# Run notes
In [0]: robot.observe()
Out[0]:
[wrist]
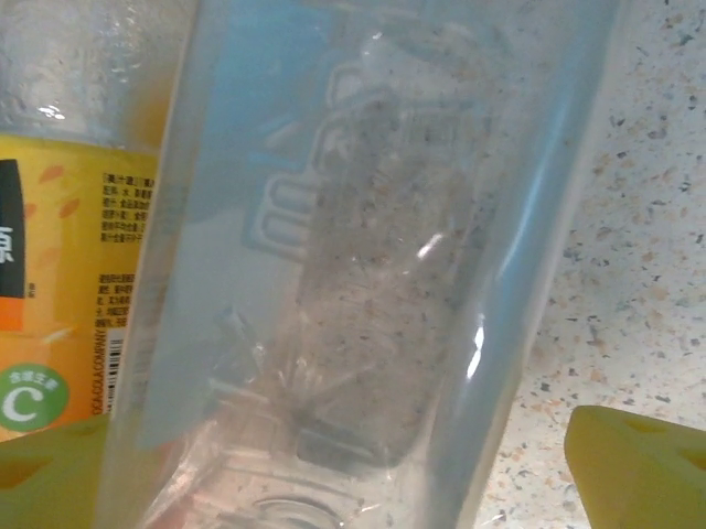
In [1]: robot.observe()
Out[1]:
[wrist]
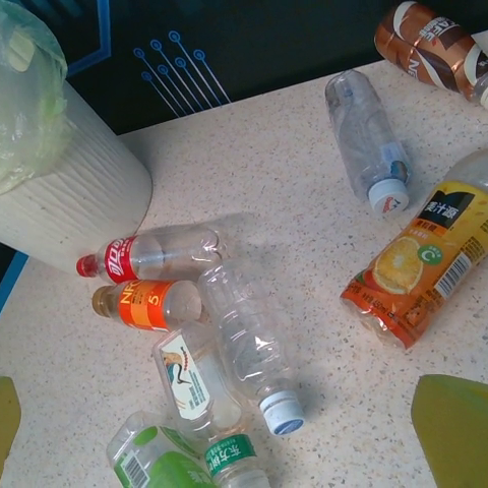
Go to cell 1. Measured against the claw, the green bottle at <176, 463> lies left.
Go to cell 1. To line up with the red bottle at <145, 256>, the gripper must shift left.
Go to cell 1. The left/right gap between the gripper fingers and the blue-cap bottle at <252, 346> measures four centimetres to the right.
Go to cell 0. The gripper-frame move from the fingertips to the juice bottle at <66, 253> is seven centimetres to the left, three centimetres up and two centimetres forward.
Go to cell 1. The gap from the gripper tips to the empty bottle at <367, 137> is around thirty-six centimetres.
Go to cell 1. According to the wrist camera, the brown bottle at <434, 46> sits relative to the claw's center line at eight centimetres up.
